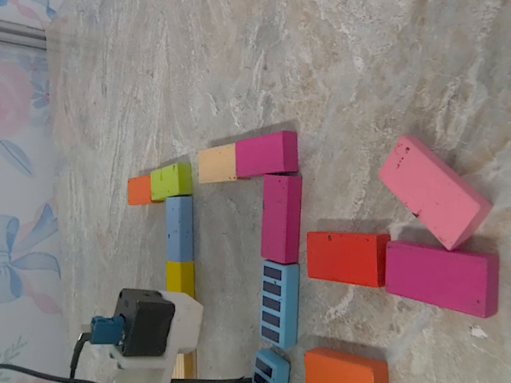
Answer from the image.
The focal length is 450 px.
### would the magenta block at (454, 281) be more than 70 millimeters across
no

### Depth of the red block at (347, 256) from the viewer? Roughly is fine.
290 millimeters

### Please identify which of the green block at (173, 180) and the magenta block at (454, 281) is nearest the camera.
the magenta block

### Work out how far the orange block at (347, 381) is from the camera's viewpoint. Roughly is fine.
288 millimeters

